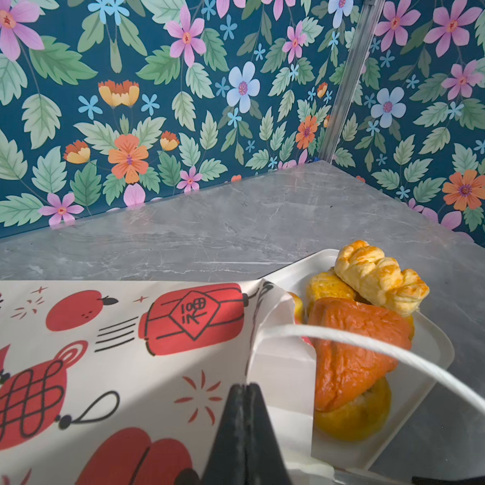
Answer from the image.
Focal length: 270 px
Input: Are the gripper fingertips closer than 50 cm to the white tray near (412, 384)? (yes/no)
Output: yes
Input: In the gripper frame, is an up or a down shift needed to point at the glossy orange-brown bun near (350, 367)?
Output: down
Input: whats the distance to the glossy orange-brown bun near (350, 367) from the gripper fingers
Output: 18.1 cm
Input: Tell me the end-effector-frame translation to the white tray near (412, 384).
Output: right 19.7 cm; down 19.1 cm; forward 15.1 cm
